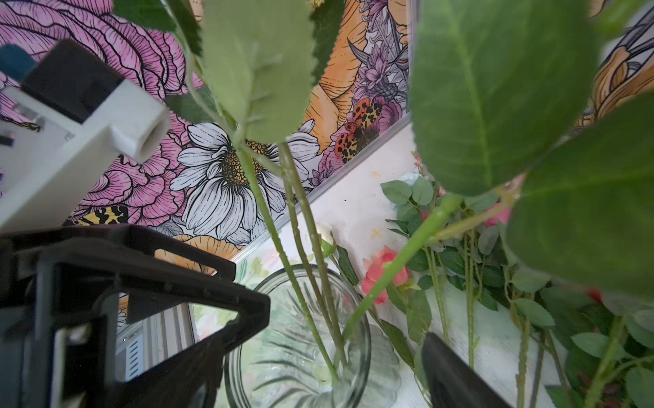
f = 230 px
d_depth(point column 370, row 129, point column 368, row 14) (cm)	15
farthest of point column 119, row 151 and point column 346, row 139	point column 346, row 139
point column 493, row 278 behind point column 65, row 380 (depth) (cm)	23
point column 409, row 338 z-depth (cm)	28
